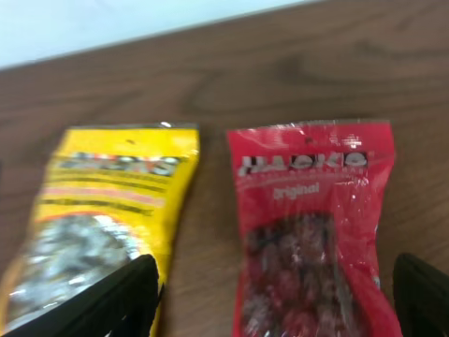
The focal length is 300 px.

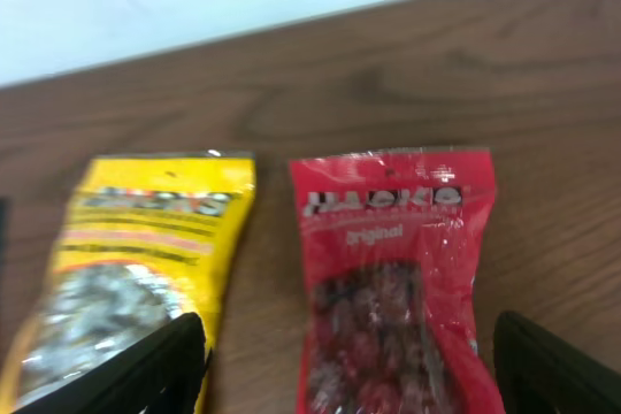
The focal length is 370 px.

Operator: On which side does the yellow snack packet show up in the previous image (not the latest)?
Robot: left
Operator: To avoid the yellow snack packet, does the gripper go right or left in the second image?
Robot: right
